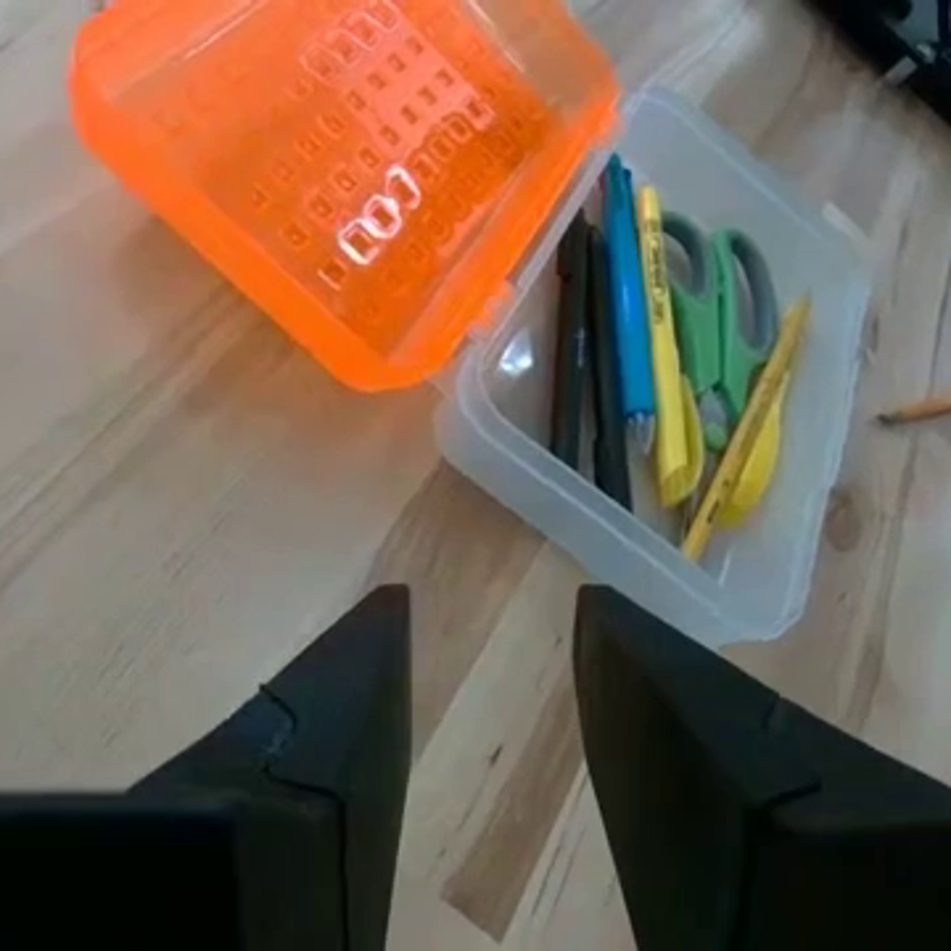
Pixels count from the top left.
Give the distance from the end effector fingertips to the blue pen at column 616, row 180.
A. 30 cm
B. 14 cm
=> A. 30 cm
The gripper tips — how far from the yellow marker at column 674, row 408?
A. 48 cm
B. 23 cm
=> B. 23 cm
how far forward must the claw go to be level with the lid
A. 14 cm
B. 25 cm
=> B. 25 cm
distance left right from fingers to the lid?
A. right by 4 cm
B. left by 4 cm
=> B. left by 4 cm
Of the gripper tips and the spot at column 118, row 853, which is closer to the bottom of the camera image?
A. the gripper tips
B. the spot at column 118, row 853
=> B. the spot at column 118, row 853
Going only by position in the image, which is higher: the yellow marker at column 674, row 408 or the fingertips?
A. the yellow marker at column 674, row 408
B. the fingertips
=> A. the yellow marker at column 674, row 408
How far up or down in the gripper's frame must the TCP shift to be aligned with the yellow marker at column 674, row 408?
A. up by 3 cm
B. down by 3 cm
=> B. down by 3 cm
